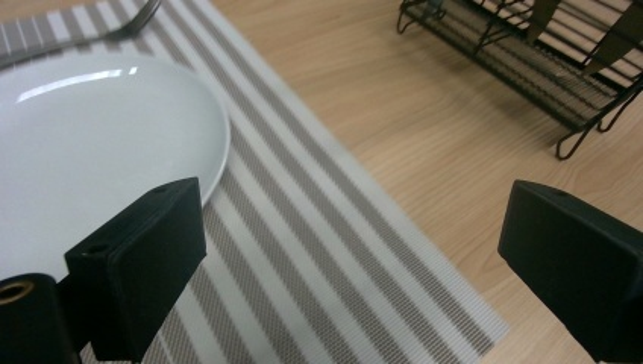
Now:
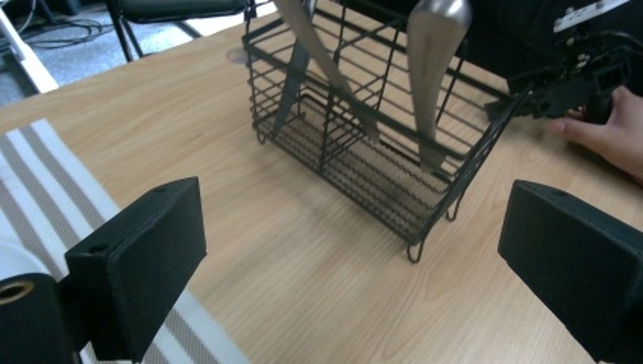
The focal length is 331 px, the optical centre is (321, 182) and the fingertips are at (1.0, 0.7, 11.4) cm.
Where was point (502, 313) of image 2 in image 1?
out of view
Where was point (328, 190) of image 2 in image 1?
[471, 81]
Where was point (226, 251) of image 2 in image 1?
[369, 114]
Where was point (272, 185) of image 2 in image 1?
[412, 69]
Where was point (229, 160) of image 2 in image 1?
[368, 41]
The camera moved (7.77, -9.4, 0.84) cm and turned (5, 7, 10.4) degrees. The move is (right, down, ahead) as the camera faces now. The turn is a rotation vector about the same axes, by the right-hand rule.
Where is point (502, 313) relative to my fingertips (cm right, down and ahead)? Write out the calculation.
Same point in image 1: out of view, so can't triangulate
Estimated depth ≈ 25.6 cm
Right of the camera ≈ 14.2 cm
Down from the camera ≈ 10.2 cm
From the fingertips = (right, down, depth) - fingertips = (14.2, 10.2, 25.6) - (1.0, 0.7, 11.4) = (13.2, 9.5, 14.2) cm
If I closed now, would that point be between the fingertips? no
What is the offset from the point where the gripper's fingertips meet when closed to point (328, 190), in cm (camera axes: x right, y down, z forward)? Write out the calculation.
Same point in image 1: (471, 81)
Lens distortion: small
Without the rotation = (471, 81) rotated by (-5, -7, -10.4) degrees = (405, 95)
Shift in y = 95 - 190 = -95 px
Pixels from centre = 95 - 182 = -87 px
Depth = (focal length * move down - pixels from centre * move ahead) / shift = (331 * (-9.4) - (-87) * 0.84) / (-95) = (-3111.4 - (-73.08)) / (-95) = -3038.32 / (-95) = 32.0 cm
Right of the camera = (x - centre x) * depth / focal length = (328 - 321) * 32.0 / 331 = 0.7 cm
Down from the camera = (y - centre y) * depth / focal length = (190 - 182) * 32.0 / 331 = 0.8 cm
From the fingertips = (right, down, depth) - fingertips = (0.7, 0.8, 32.0) - (1.0, 0.7, 11.4) = (-0.3, 0.1, 20.6) cm
If I closed now, would that point be between the fingertips? no
